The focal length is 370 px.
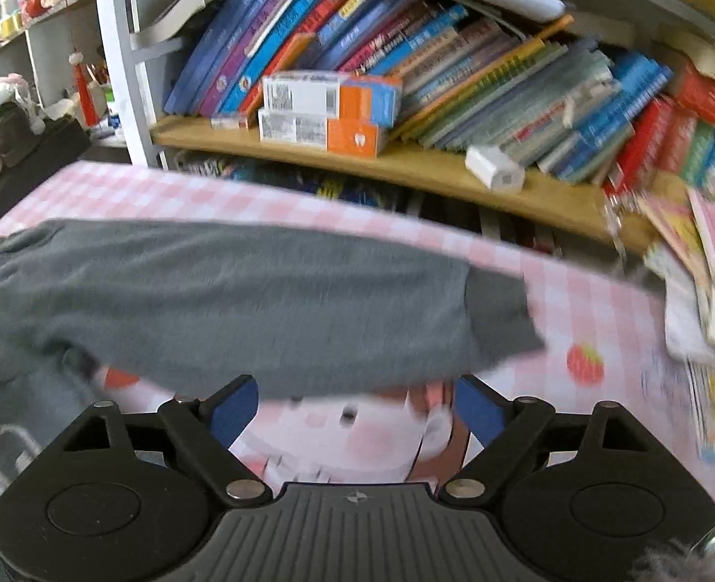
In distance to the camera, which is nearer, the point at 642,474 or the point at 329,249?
the point at 642,474

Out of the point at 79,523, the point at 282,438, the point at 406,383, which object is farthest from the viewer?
the point at 406,383

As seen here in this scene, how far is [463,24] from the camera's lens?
0.990ft

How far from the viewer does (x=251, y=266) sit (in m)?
0.293

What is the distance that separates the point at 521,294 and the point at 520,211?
4.08 inches

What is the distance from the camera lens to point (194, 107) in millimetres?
461

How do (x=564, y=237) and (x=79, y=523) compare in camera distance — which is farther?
(x=564, y=237)

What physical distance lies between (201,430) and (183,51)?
0.562m

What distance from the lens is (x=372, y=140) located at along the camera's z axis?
364 mm

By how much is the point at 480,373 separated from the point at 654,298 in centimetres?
24.2

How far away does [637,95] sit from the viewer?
266mm

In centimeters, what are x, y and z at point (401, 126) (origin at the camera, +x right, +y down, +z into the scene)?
(4.8, -18.1, 38.3)

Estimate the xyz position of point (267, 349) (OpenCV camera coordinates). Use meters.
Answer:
(-0.061, 0.040, 0.248)

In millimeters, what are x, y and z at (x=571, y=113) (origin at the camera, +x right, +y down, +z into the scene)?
(225, -186, 313)

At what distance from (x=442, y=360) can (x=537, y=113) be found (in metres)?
0.280

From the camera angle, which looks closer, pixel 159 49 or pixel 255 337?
pixel 255 337

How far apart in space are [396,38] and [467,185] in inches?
6.78

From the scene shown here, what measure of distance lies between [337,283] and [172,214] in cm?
22.1

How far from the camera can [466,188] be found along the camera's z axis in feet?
1.150

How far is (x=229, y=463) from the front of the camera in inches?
2.48

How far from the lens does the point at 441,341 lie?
0.253 metres

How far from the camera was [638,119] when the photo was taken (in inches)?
11.18

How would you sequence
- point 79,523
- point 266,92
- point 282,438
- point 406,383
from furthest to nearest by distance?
1. point 266,92
2. point 406,383
3. point 282,438
4. point 79,523
